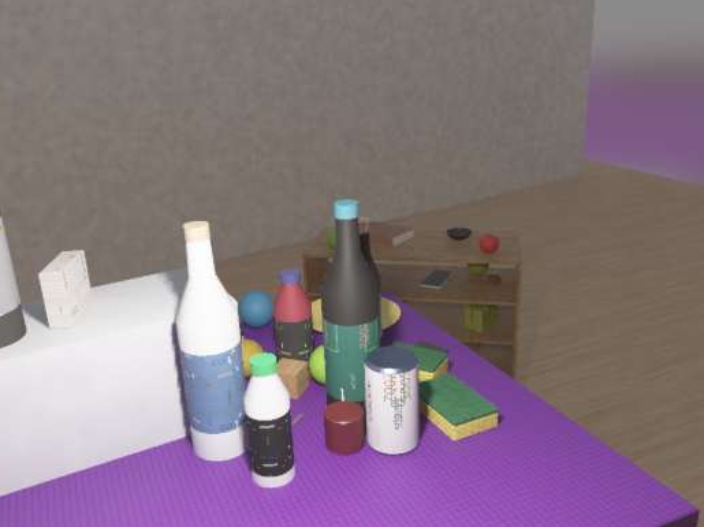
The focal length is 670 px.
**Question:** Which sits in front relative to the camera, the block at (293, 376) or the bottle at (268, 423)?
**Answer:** The bottle

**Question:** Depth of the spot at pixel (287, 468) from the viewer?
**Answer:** Roughly 0.795 m

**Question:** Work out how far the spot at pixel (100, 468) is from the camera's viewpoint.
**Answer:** Roughly 0.831 m

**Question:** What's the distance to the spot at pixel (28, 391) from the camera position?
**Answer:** Roughly 0.767 m

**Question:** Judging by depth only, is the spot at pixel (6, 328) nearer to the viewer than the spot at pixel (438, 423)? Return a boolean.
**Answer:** True

